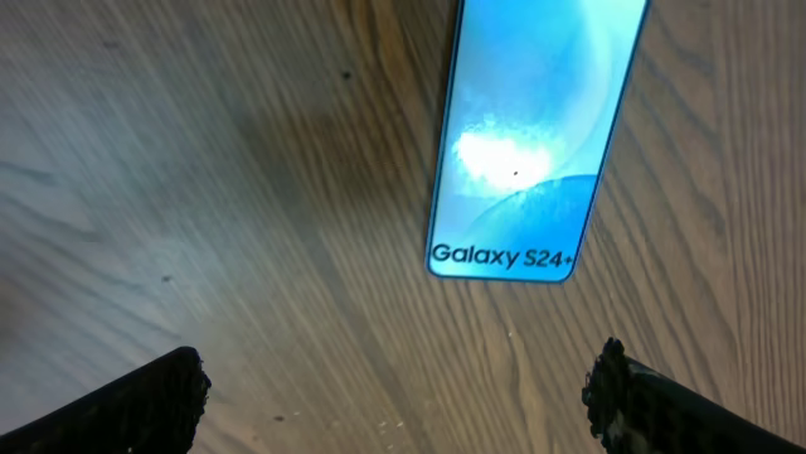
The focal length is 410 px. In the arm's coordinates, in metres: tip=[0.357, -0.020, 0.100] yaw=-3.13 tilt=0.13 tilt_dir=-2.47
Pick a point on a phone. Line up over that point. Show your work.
Phone: at (544, 51)
Where the gripper would land: (378, 216)
Error right in the picture ~ 0.067 m
Error up in the picture ~ 0.072 m
Picture right, in the arm's axes = (cos(yaw), sin(yaw)) = (cos(-3.13), sin(-3.13)) = (-1.000, -0.012)
Picture up, in the arm's axes = (-sin(yaw), cos(yaw)) = (0.012, -1.000)
Move = error right * picture right + error up * picture up = 0.067 * (-1.000, -0.012) + 0.072 * (0.012, -1.000) = (-0.066, -0.073) m
Goal = tip + move = (0.357, -0.020) + (-0.066, -0.073) = (0.291, -0.093) m
Distance to move = sqrt((-0.066)**2 + (-0.073)**2) = 0.098 m
Lined up already (within 0.02 m)? 0.098 >= 0.02, so no
